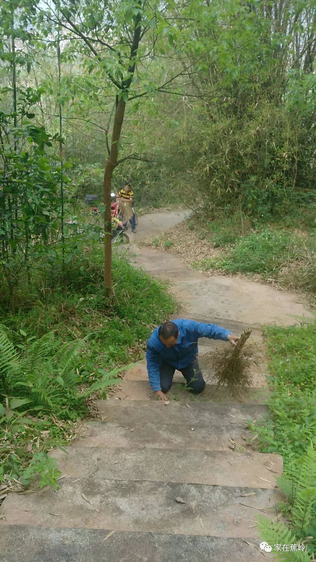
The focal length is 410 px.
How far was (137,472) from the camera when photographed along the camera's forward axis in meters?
2.20

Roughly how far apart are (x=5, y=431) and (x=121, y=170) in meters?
12.0

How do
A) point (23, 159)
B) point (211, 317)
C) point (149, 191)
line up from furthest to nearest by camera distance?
point (149, 191) > point (211, 317) > point (23, 159)

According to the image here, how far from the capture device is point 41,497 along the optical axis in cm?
196

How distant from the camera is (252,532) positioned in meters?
1.77

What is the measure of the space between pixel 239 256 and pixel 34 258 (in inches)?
183

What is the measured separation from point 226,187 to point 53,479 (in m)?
8.31

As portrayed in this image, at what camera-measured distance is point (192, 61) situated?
9.05m

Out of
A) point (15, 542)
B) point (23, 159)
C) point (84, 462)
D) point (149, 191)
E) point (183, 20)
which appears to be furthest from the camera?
point (149, 191)

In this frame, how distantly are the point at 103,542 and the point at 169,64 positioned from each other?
10394mm

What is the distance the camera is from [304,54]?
916cm

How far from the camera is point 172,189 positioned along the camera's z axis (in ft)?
41.8

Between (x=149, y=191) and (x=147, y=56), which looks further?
(x=149, y=191)

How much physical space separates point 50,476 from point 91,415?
921 mm

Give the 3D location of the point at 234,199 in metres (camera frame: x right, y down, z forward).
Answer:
(1.74, -1.85, 9.43)

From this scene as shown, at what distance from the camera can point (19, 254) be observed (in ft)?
13.2

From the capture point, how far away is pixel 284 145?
8648mm

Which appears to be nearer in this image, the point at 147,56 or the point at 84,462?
the point at 84,462

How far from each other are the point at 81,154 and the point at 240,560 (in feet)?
41.1

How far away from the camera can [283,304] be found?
19.8 ft

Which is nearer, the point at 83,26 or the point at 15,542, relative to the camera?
the point at 15,542

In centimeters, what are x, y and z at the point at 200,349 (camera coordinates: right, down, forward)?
(47, 77, 461)

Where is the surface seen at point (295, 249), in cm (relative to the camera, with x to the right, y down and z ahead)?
(245, -56, 735)
